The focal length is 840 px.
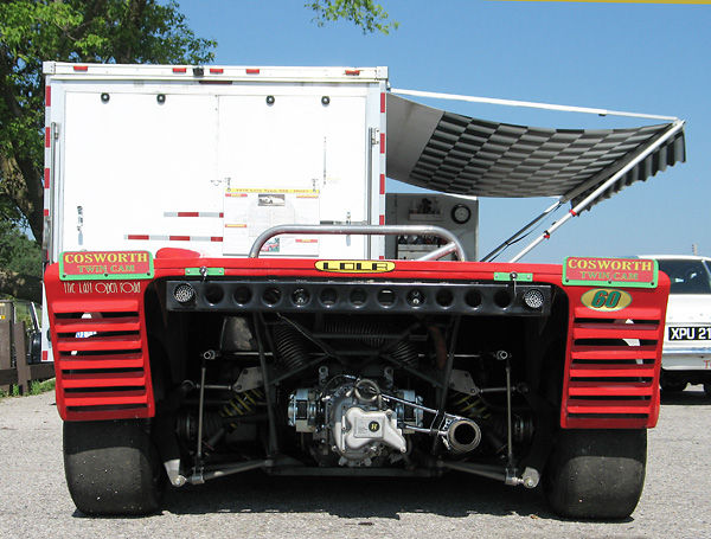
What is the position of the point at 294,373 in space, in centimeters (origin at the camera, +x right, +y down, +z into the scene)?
(-32, 54, 441)

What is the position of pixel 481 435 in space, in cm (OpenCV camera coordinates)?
(69, 91, 464)

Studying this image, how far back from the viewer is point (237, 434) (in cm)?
478

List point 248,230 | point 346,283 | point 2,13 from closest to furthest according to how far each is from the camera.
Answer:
1. point 346,283
2. point 248,230
3. point 2,13

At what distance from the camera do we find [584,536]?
13.1ft

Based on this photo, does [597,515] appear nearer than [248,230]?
Yes

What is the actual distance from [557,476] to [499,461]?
1.49 feet

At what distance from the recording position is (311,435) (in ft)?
15.0

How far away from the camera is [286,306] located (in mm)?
3861

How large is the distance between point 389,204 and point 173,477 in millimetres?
7032

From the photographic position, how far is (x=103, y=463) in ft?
13.4

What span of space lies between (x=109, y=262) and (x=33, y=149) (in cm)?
1433

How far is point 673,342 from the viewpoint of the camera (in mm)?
10297

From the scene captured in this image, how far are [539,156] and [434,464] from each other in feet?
19.9

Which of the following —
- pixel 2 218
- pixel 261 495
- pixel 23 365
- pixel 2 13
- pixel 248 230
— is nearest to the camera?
pixel 261 495

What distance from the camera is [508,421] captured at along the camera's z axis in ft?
14.4

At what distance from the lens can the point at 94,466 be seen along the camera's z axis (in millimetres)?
4086

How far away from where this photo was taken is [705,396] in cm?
1199

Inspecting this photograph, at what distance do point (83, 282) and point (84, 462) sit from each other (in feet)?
2.98

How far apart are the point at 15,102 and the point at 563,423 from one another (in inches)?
642

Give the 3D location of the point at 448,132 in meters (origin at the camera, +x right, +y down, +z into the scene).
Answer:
(0.98, -1.45, 8.90)

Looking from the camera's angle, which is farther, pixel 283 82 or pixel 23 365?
pixel 23 365

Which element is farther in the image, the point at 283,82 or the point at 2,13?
the point at 2,13
